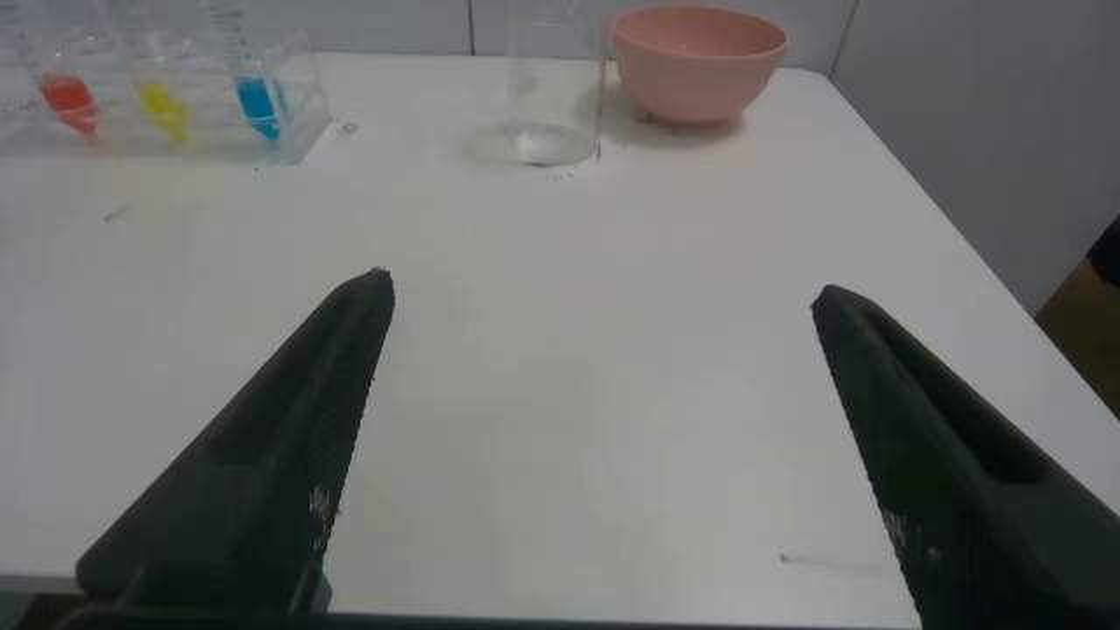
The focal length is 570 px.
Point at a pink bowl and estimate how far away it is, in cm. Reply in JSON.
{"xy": [709, 41], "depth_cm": 53.5}
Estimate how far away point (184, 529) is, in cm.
6.5
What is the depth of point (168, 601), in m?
0.062
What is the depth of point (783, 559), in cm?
21.9
